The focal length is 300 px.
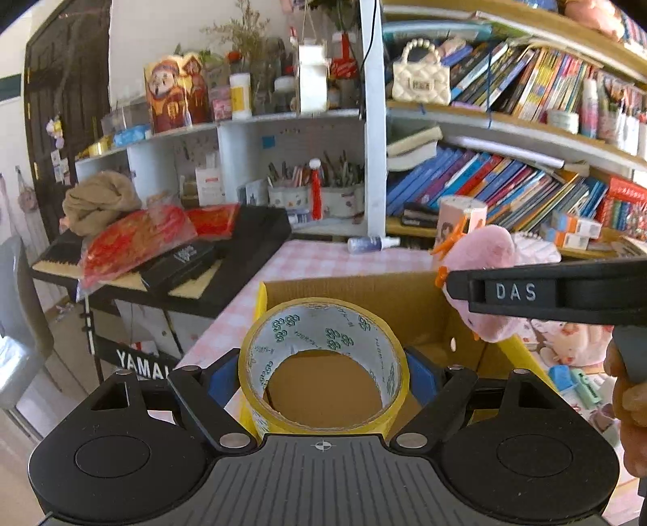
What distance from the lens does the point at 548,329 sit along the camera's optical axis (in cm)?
39.5

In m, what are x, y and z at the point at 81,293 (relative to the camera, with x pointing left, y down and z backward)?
(0.568, 0.033, -0.536)

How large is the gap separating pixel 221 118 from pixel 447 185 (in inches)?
24.20

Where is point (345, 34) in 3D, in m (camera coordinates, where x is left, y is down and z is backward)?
(-0.049, -0.593, -0.551)

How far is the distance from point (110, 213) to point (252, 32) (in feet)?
2.271

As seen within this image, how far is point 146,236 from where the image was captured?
664mm

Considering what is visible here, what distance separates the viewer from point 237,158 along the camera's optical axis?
0.799 meters

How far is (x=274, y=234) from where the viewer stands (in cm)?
69.1

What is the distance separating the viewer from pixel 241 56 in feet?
2.315

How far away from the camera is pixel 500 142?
61.9 centimetres

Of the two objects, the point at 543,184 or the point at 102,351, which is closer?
the point at 543,184

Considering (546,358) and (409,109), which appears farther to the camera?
(409,109)

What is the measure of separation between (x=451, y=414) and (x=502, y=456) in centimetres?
2.1

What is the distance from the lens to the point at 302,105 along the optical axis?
0.518m

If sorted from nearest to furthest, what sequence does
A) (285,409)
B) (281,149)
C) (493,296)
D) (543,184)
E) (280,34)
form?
(493,296)
(285,409)
(543,184)
(280,34)
(281,149)

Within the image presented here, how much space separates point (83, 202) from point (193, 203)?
0.408 meters

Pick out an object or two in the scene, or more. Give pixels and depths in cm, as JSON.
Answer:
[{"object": "yellow tape roll", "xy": [324, 323], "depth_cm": 16.6}, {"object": "open cardboard box", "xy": [404, 299], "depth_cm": 37.1}, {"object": "keyboard", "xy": [227, 259], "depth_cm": 58.3}]

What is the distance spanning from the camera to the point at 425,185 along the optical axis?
0.675 metres
